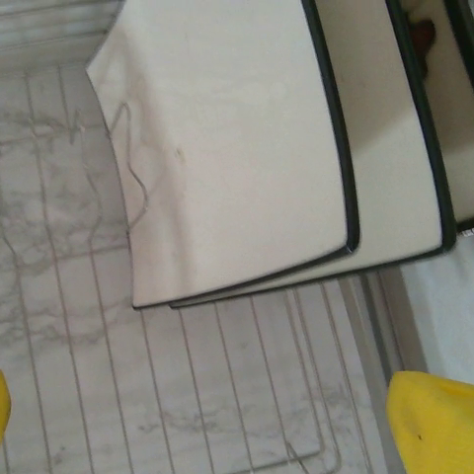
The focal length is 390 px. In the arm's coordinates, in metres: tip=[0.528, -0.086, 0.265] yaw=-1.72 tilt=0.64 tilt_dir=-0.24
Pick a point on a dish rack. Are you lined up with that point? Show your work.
Dish rack: at (29, 297)
Where the gripper would land if it went straight down: (180, 341)
Error right in the image ≈ -0.131 m
Error up in the image ≈ 0.037 m
Image right, in the arm's axes = (cos(yaw), sin(yaw)) = (cos(-1.72), sin(-1.72)) = (-0.149, -0.989)
Image up, in the arm's axes = (-sin(yaw), cos(yaw)) = (0.989, -0.149)
Move = error right × image right + error up × image up = -0.131 × (-0.149, -0.989) + 0.037 × (0.989, -0.149) = (0.056, 0.124) m
Goal = tip + move = (0.528, -0.086) + (0.056, 0.124) = (0.584, 0.038) m
Length of the move = √(0.056² + 0.124²) = 0.136 m
Lined up (within 0.02 m)? 0.136 ≥ 0.02, so no
